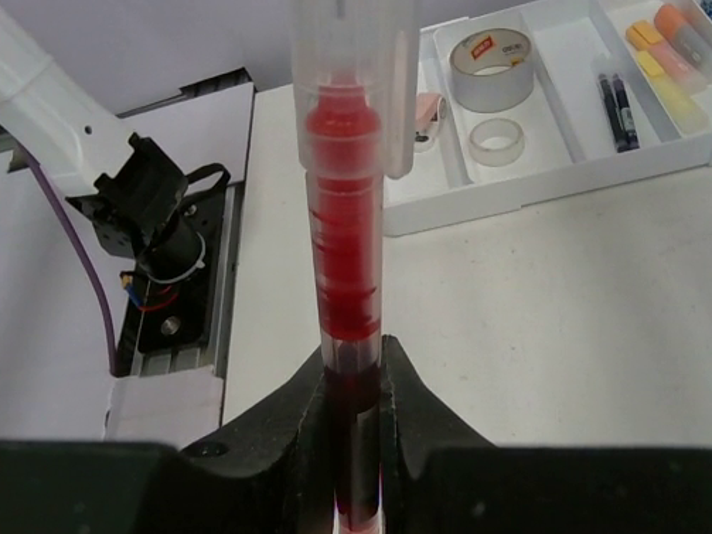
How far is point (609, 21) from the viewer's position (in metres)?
0.585

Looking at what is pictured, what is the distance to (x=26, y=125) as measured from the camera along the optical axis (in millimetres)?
413

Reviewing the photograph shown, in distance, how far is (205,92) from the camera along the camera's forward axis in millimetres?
780

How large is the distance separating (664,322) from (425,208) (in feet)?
0.710

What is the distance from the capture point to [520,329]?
0.433m

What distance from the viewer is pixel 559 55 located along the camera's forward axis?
607 mm

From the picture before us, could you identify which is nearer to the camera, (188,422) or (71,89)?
(71,89)

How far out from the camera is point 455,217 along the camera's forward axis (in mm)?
508

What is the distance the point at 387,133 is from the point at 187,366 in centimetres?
48.1

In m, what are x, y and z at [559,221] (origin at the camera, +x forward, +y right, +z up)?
(0.484, 0.181, 0.040)

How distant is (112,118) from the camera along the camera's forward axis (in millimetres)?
458

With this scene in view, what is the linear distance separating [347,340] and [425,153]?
1.692 feet

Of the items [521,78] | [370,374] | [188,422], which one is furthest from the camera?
[521,78]

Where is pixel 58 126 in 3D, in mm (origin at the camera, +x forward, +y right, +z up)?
(419, -217, 102)

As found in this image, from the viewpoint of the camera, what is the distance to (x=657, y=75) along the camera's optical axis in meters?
0.527

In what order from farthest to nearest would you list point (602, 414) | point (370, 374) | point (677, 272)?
point (677, 272)
point (602, 414)
point (370, 374)

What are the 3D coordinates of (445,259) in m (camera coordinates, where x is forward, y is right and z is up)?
(0.495, 0.080, 0.006)

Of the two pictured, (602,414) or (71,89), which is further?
(71,89)

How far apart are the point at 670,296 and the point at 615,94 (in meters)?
0.232

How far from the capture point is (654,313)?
16.08 inches

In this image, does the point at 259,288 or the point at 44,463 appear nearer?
the point at 44,463

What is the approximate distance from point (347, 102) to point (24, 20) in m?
0.809

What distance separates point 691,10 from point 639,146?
0.184m
